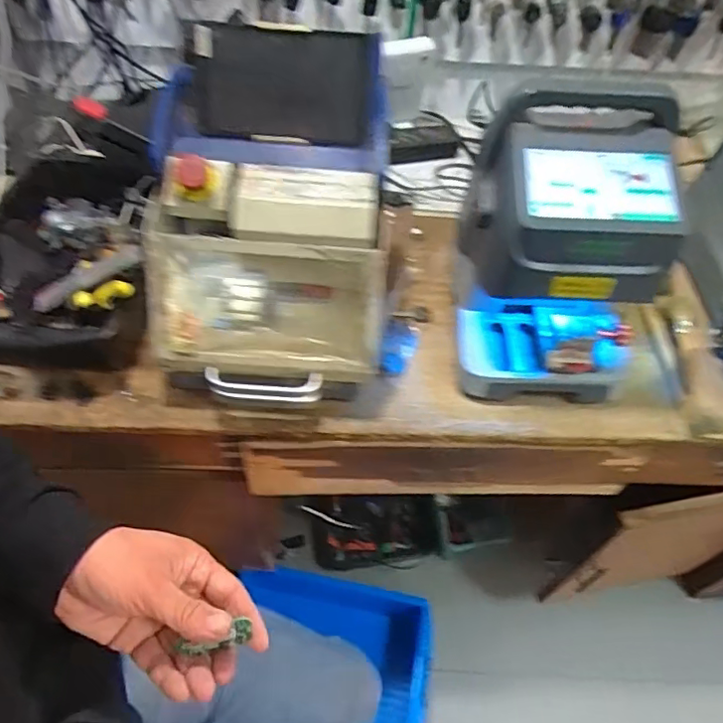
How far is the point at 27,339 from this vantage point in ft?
2.221

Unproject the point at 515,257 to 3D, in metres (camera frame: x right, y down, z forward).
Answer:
(0.168, -0.113, 0.615)

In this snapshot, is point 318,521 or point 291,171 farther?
point 318,521

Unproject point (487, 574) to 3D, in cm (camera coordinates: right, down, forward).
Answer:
(28.9, 49.0, 130.3)

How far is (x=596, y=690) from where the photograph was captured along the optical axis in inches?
47.97

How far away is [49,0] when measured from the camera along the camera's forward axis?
95.1 centimetres

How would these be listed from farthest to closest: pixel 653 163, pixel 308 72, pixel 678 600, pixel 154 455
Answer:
pixel 678 600 > pixel 154 455 > pixel 308 72 > pixel 653 163

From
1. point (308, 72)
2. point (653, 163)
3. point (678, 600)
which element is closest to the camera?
point (653, 163)

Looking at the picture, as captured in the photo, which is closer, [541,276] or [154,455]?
[541,276]

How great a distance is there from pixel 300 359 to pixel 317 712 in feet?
1.214

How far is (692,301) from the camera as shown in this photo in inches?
34.02

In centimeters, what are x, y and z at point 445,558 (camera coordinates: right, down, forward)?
(19.8, 46.4, 133.4)

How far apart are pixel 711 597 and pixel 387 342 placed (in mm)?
1074

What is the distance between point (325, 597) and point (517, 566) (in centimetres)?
43.5

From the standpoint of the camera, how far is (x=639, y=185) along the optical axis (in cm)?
60.8

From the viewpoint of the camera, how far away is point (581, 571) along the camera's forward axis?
999 millimetres

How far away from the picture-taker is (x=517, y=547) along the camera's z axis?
4.119 feet

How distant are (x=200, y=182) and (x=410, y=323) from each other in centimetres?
35.8

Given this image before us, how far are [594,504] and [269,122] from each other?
3.084ft

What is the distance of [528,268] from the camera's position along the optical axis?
2.033 ft

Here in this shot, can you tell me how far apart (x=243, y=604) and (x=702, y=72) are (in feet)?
3.873

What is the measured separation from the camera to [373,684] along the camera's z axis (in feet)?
1.985
